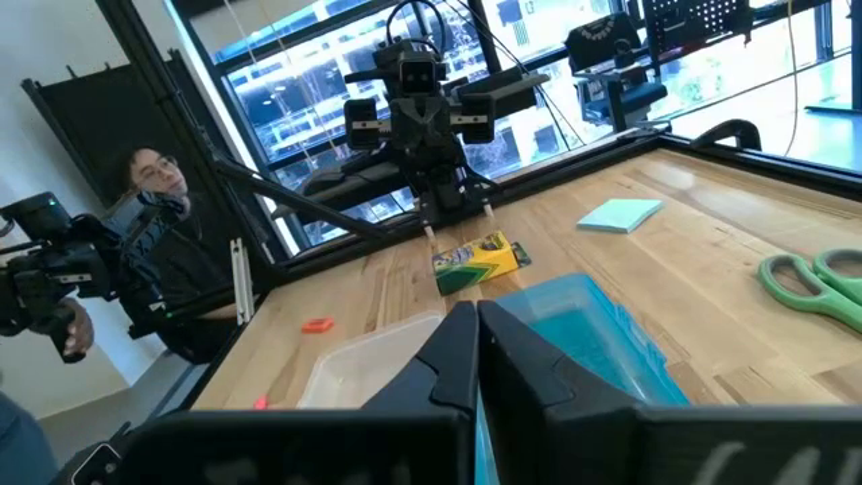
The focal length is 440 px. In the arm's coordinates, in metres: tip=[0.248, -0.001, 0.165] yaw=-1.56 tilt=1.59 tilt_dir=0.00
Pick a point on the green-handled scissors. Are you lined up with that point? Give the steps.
Green-handled scissors: at (837, 298)
Going straight down, the gripper lands: below the image
Error right in the image ≈ 0.227 m
Error up in the image ≈ 0.180 m
Image right, in the arm's axes = (cos(yaw), sin(yaw)) = (cos(-1.56), sin(-1.56)) = (0.011, -1.000)
Image up, in the arm's axes = (-sin(yaw), cos(yaw)) = (1.000, 0.011)
Move = error right · image right + error up · image up = 0.227 · (0.011, -1.000) + 0.180 · (1.000, 0.011) = (0.182, -0.225) m
Goal = tip + move = (0.248, -0.001) + (0.182, -0.225) = (0.430, -0.226) m
Length of the move = √(0.182² + (-0.225)²) = 0.289 m
Lined up (within 0.02 m)? 0.289 ≥ 0.02, so no
